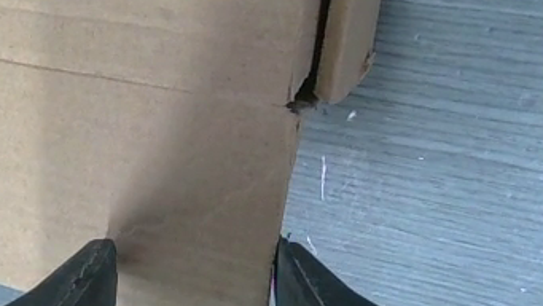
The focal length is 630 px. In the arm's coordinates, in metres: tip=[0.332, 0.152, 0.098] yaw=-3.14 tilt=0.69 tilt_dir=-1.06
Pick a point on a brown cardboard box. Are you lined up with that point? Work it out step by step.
Brown cardboard box: pixel (10, 19)
Going straight down, the gripper lands at: (189, 249)
Gap right in the picture ≈ -0.047 m
Gap up in the picture ≈ 0.052 m
Picture right, in the arm's axes = (cos(yaw), sin(yaw)) = (cos(-3.14), sin(-3.14)) = (-1.000, -0.002)
Picture up, in the arm's axes = (-sin(yaw), cos(yaw)) = (0.002, -1.000)
Move = gap right × picture right + gap up × picture up = -0.047 × (-1.000, -0.002) + 0.052 × (0.002, -1.000) = (0.047, -0.052) m
Goal = tip + move = (0.332, 0.152) + (0.047, -0.052) = (0.379, 0.100) m
Length of the move = √(0.047² + (-0.052)²) = 0.070 m
Lined up (within 0.02 m)? 0.070 ≥ 0.02, so no
